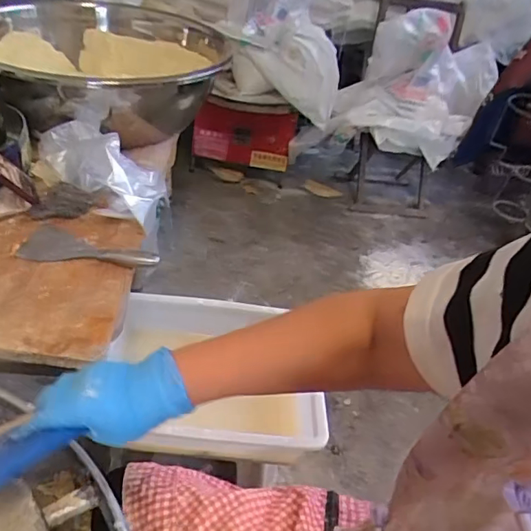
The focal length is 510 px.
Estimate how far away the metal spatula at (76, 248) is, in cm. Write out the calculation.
Edges: (15, 251), (160, 258)
Real span ≈ 23.0 cm
Span in pixels = sqrt((160 - 15)^2 + (258 - 251)^2) = 145 px
Depth = focal length * real span / span in pixels = 510 * 23.0 / 145 = 80.9 cm
